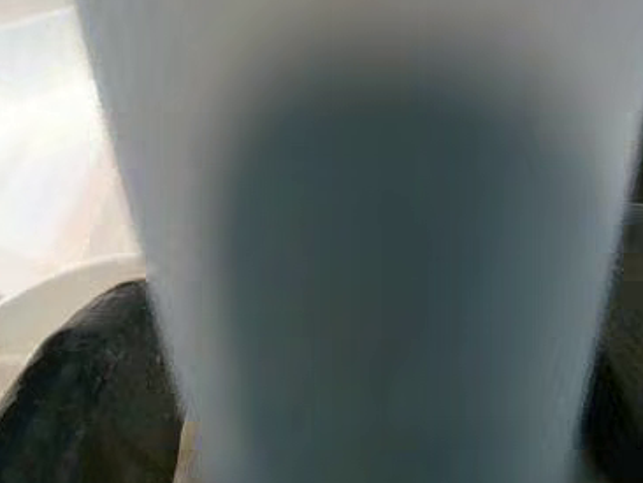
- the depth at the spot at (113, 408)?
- It's roughly 6.8 cm from the lens.
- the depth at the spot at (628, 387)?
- About 7.2 cm.
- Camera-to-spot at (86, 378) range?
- Approximately 6.7 cm.
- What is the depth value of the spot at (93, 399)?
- Approximately 6.6 cm.
